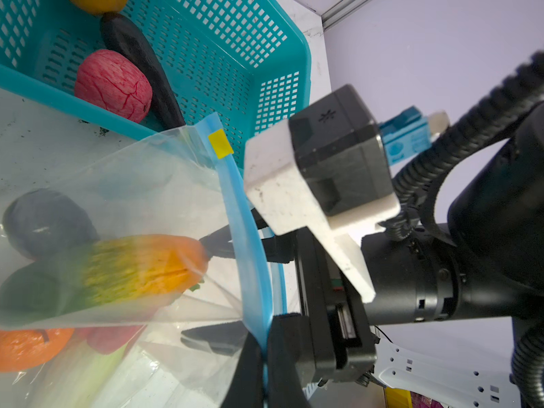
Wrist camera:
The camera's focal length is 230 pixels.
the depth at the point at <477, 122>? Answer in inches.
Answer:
2.8
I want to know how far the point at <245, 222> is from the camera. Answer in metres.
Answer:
0.094
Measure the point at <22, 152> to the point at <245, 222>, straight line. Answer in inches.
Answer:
10.5
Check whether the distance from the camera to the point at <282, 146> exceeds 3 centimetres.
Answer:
Yes
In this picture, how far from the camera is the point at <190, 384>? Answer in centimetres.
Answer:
31.4
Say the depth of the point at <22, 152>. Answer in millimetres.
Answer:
216
